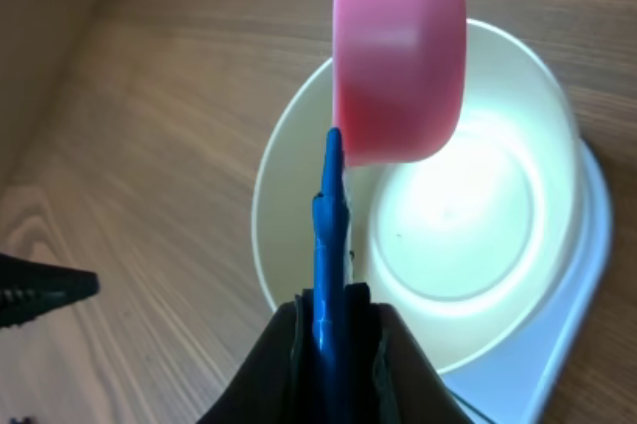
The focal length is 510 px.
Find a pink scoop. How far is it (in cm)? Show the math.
Location: (398, 53)
Endpoints: (333, 43), (465, 43)
Span in pixels = 465 - 333 = 132 px
Physical span ≈ 3.5 cm
Depth = focal length * physical span / span in pixels = 510 * 3.5 / 132 = 13.5 cm
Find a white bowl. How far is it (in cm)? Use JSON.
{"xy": [463, 215], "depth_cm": 26.7}
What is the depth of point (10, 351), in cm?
63.2
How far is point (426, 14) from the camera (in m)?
0.126
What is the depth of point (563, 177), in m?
0.235
